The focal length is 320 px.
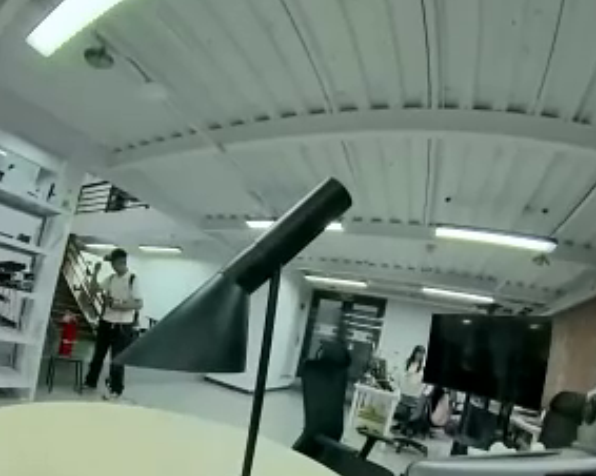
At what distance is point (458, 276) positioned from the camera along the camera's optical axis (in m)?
5.206

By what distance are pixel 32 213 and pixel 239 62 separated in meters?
2.527

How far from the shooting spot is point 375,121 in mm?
2550

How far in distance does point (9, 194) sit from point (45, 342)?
1629 mm

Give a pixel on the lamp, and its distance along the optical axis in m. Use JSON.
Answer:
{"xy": [196, 325], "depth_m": 0.308}

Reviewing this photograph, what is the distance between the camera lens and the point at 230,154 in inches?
138.66

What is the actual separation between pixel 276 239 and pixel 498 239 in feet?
11.922

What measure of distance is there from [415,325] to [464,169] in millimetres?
2725

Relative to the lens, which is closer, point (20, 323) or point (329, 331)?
point (20, 323)

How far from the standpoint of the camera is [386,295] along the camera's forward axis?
5.204 metres

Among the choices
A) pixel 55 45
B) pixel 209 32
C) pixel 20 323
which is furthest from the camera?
pixel 20 323

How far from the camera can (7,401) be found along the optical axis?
1847 millimetres

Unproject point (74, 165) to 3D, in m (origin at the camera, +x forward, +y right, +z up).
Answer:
(3.206, -2.482, 0.976)

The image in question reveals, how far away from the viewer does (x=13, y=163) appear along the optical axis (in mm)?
6420

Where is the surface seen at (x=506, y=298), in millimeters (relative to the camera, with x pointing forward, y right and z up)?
(5090, 3517, -822)

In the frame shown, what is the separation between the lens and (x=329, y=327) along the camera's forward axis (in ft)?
17.022

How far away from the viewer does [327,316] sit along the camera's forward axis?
17.262ft

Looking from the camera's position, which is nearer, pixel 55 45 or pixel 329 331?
pixel 55 45
